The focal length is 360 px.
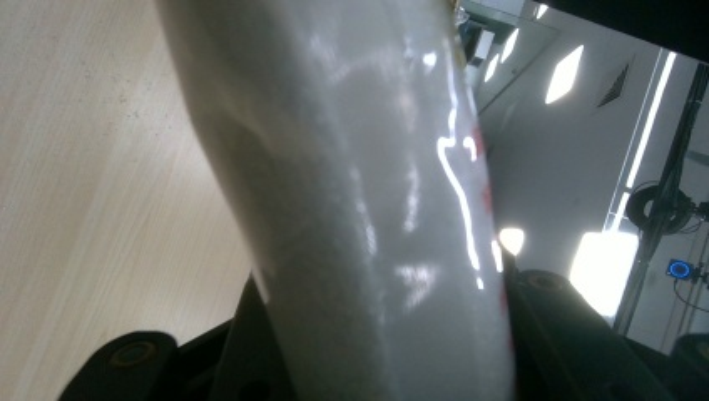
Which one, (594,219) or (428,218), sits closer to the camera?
(428,218)

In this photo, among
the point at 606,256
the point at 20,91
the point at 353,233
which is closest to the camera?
the point at 353,233

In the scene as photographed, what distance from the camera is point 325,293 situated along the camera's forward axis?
2.41 inches

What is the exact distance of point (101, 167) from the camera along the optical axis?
203 millimetres

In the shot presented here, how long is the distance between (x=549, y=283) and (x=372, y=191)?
0.044m

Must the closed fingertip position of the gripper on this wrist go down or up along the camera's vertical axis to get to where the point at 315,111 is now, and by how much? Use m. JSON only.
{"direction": "up", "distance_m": 0.021}

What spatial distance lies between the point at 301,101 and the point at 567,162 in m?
3.196

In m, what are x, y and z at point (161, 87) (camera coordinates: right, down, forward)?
(-0.119, -0.069, 0.223)

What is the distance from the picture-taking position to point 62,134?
0.584ft

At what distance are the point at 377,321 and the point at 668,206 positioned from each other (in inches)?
118.85

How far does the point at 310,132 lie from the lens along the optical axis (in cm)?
5.8

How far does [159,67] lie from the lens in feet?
0.712

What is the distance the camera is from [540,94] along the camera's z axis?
300.9cm

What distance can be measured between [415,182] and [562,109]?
130.74 inches

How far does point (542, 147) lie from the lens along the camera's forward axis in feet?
9.641

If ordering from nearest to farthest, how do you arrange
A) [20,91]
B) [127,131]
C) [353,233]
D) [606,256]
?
[353,233], [20,91], [127,131], [606,256]

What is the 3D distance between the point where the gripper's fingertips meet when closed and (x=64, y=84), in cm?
16.9

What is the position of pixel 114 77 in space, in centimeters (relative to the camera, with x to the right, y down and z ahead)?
(-12.8, -6.6, 19.4)

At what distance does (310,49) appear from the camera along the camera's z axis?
55 mm

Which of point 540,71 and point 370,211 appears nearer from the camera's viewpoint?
point 370,211

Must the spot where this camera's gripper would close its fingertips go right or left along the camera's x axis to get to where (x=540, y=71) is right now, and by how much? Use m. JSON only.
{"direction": "right", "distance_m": 1.559}

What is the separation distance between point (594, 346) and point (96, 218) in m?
0.241

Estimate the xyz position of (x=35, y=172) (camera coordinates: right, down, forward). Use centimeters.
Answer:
(-15.2, -1.3, 17.2)

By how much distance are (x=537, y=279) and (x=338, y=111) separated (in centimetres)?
5.4

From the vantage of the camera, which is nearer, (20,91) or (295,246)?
(295,246)

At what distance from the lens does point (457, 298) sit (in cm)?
6.4

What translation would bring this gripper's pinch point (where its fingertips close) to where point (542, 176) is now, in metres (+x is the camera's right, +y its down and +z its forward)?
(1.512, -0.200, 2.805)
